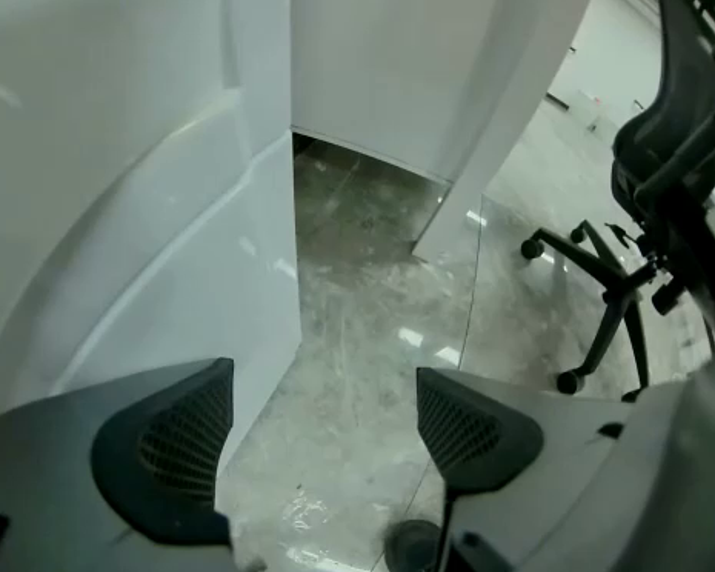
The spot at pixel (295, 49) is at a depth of 266 millimetres.
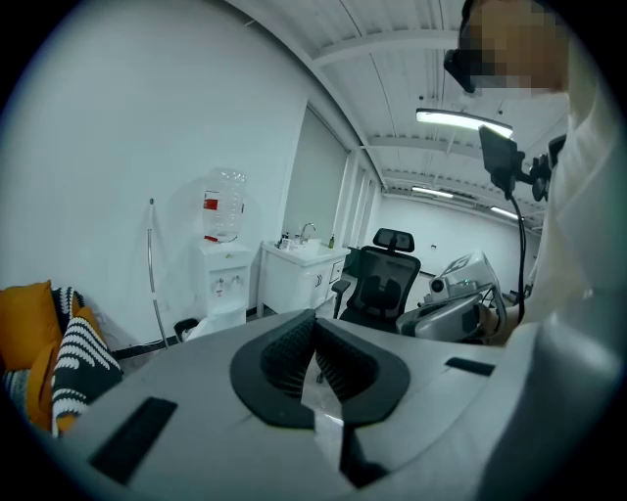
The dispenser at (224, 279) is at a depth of 812 millimetres.
